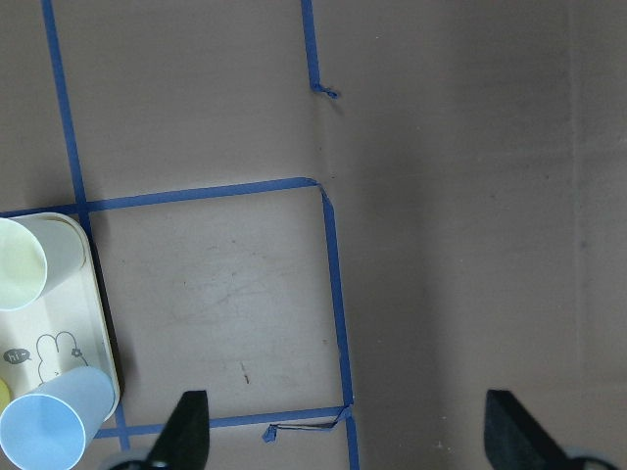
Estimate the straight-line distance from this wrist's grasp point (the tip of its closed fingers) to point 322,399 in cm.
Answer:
33.0

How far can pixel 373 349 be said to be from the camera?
46.2cm

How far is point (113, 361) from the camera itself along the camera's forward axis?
46.1 centimetres

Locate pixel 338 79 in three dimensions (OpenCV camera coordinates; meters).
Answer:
(0.021, -0.148, 0.426)

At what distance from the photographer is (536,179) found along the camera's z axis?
437 millimetres

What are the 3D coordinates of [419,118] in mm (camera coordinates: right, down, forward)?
(98, -112, 430)

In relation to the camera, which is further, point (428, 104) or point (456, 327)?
point (456, 327)

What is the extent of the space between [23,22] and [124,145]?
14.5 cm

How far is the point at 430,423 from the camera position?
0.473 metres

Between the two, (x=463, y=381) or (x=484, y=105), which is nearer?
(x=484, y=105)

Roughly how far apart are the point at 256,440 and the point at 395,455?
0.147 metres

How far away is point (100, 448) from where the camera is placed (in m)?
0.481

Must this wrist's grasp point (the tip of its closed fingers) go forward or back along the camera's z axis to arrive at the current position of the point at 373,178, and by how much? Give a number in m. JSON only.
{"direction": "forward", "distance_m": 0.278}

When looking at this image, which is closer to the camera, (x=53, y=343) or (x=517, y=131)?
(x=517, y=131)

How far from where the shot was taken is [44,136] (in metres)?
0.437

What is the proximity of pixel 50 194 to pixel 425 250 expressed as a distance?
0.373 m

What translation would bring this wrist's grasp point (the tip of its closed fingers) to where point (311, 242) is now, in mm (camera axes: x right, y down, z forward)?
(-17, -52, 288)

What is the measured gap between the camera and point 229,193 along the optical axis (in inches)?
17.42

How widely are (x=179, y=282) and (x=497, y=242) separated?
0.317 metres

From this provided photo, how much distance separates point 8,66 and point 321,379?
431 mm

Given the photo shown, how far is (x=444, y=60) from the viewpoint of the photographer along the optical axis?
0.423m

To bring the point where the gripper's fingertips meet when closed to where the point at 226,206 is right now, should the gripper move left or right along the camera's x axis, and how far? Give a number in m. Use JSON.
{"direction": "left", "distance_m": 0.100}

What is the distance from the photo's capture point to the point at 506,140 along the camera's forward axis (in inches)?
17.01

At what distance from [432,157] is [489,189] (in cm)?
6.4

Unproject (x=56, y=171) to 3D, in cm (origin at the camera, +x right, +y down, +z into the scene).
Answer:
(-25.3, -6.4, 44.2)
